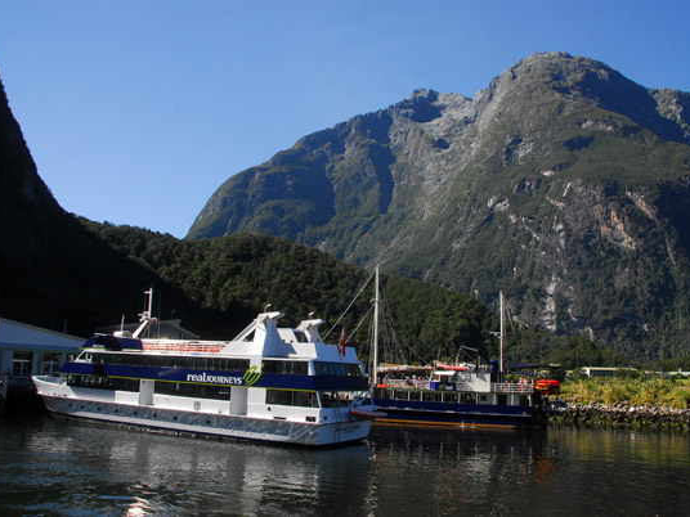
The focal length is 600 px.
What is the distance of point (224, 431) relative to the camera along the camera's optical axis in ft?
119

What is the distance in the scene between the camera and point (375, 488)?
26.2m

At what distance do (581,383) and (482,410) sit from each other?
31.6 m

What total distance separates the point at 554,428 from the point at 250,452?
32132mm

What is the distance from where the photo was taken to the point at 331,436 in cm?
3447

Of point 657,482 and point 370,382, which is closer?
point 657,482

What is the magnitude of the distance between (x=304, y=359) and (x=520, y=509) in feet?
50.9

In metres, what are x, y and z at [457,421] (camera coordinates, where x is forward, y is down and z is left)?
(51.86, 14.22, -9.82)

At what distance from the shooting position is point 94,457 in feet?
99.1

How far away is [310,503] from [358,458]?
9856mm

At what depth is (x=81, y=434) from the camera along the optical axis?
37237mm

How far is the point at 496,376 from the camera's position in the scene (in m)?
53.4

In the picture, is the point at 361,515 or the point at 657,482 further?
the point at 657,482

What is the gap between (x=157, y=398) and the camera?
3888cm

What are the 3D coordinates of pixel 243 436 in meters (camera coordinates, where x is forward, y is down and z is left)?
(35.66, 10.67, 6.03)

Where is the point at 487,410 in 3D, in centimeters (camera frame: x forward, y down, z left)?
(5164, 1328, -1236)

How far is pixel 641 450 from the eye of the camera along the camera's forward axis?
39843mm

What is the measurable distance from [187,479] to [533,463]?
64.1ft

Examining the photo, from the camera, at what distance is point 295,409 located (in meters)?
34.5

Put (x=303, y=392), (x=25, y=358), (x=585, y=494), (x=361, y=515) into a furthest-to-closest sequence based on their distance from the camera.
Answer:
(x=25, y=358)
(x=303, y=392)
(x=585, y=494)
(x=361, y=515)

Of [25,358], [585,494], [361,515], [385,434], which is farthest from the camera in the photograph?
[25,358]

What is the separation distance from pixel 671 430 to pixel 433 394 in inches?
864

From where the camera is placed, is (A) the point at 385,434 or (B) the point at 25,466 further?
(A) the point at 385,434
